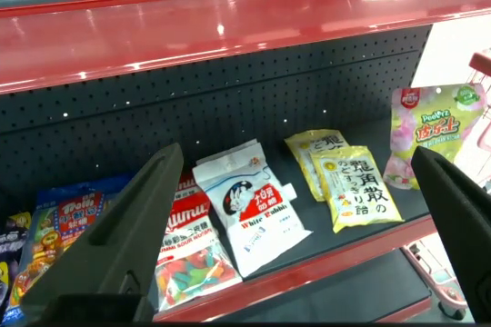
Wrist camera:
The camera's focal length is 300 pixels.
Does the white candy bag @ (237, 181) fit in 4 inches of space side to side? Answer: no
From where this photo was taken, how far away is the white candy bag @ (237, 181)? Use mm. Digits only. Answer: 548
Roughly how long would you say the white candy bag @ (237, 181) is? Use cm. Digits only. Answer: 21.3
